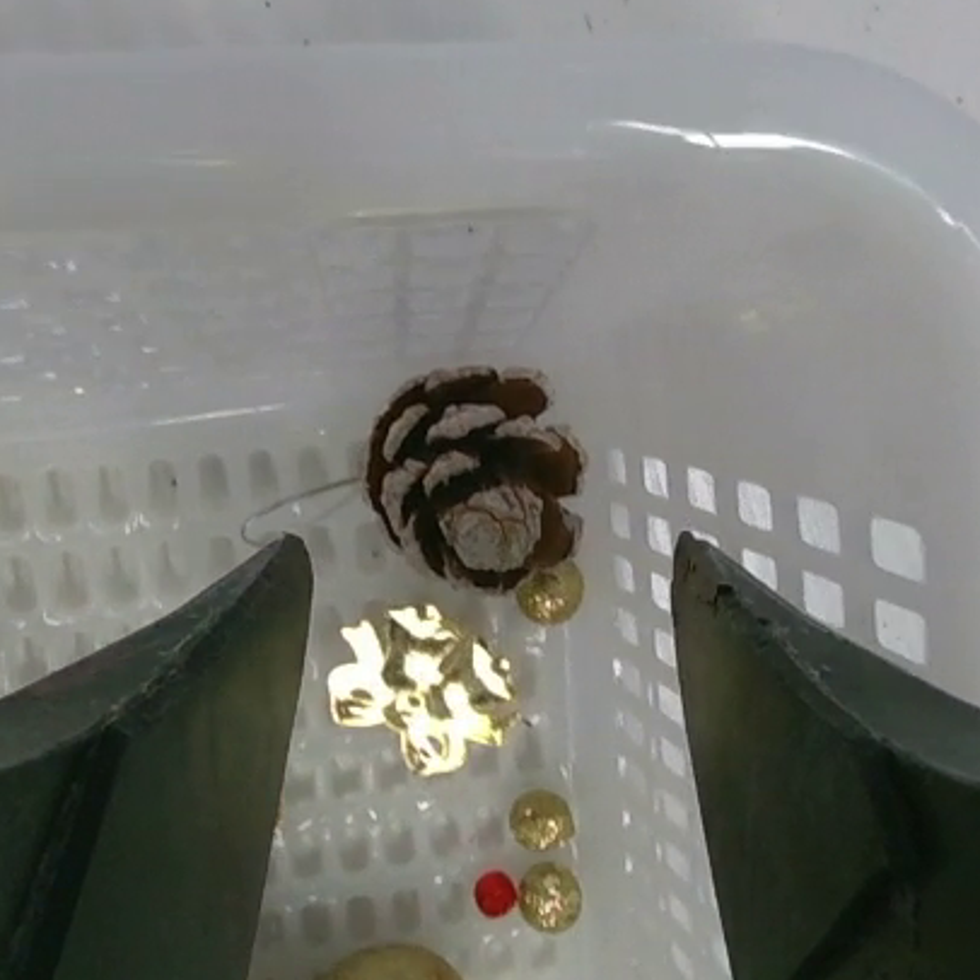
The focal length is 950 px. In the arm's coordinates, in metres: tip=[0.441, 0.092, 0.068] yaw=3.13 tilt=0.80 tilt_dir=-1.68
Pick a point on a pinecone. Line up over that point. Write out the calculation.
Pinecone: pixel (469, 474)
Going straight down, the gripper lands at: (491, 557)
Offset right in the image ~ -0.004 m
Offset up in the image ~ 0.013 m
Image right, in the arm's axes = (cos(yaw), sin(yaw)) = (cos(3.13), sin(3.13)) = (-1.000, 0.012)
Image up, in the arm's axes = (-sin(yaw), cos(yaw)) = (-0.012, -1.000)
Move = offset right * image right + offset up * image up = -0.004 * (-1.000, 0.012) + 0.013 * (-0.012, -1.000) = (0.004, -0.013) m
Target = tip + move = (0.441, 0.092) + (0.004, -0.013) = (0.445, 0.079) m
Length of the move = sqrt(0.004**2 + (-0.013)**2) = 0.014 m
Lined up already (within 0.02 m)? 0.014 < 0.02, so yes
